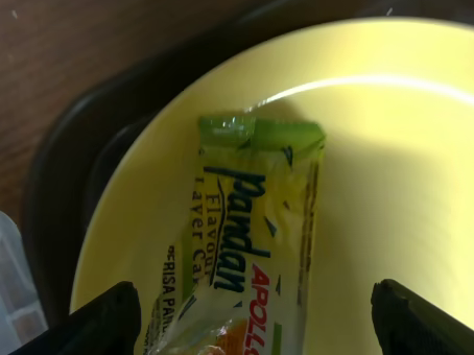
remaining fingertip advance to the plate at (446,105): 0.038 metres
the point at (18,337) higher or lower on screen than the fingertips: lower
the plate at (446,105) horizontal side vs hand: right
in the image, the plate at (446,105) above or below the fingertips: above
